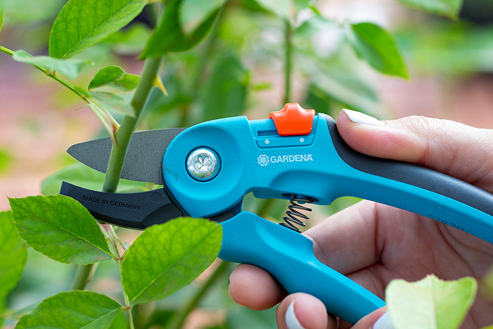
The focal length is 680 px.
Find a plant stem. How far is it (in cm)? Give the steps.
Position in the image: (130, 124)
Edge pixels: (105, 191), (155, 58)
Size in pixels = √((155 - 105)² + (191 - 58)²) = 142 px
Real size ≈ 4.3 cm
Depth = focal length · real size / size in pixels = 680 · 4.3 / 142 = 20.6 cm
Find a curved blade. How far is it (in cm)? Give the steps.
Position in the image: (134, 157)
Edge pixels: (70, 154), (186, 128)
Size in pixels = √((186 - 70)² + (154 - 128)²) = 119 px
Real size ≈ 4.1 cm
Depth = focal length · real size / size in pixels = 680 · 4.1 / 119 = 23.4 cm
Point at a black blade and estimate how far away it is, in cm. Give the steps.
Position in the image: (125, 207)
Edge pixels: (60, 192), (183, 215)
Size in pixels = √((183 - 60)² + (215 - 192)²) = 125 px
Real size ≈ 4.2 cm
Depth = focal length · real size / size in pixels = 680 · 4.2 / 125 = 22.8 cm
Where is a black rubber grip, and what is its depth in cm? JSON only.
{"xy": [437, 185], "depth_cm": 23.6}
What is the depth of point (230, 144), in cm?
24.2
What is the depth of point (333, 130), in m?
0.240
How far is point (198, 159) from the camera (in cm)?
24.1
